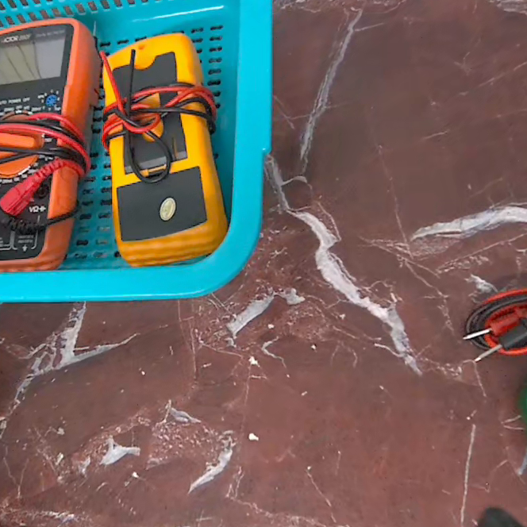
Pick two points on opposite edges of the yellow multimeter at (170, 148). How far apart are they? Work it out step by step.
Physical size ~ 6.7 cm
Opposite edges: (109, 155), (211, 144)
Apparent size = sqrt((211 - 109)**2 + (155 - 144)**2) = 103 px
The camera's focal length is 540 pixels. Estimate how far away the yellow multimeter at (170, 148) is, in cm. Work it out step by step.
Distance = focal length * physical size / apparent size = 540 * 6.7 / 103 = 35.1 cm
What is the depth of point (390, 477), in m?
0.286
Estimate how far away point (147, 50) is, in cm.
35.7
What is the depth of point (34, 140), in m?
0.351
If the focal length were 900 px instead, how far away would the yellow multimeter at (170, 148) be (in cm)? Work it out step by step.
Distance = focal length * physical size / apparent size = 900 * 6.7 / 103 = 58.5 cm
